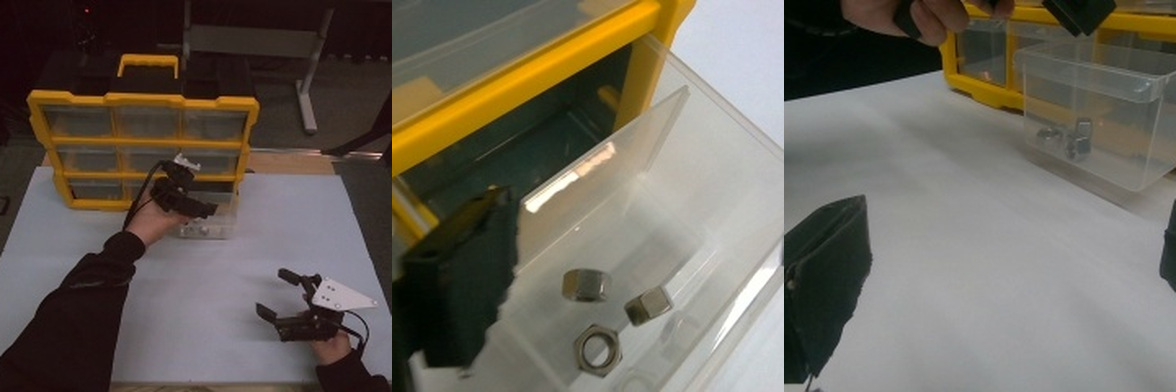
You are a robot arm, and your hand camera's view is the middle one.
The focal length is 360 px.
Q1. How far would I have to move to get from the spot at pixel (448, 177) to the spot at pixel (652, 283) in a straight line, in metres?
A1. 0.135 m

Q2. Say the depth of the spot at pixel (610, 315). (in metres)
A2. 0.199 m

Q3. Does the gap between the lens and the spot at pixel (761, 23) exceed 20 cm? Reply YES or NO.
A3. YES

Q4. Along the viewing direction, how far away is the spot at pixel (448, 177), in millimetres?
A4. 213 mm

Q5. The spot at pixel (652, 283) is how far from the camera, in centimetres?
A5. 20.9 cm

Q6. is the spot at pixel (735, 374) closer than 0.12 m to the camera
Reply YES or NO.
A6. NO

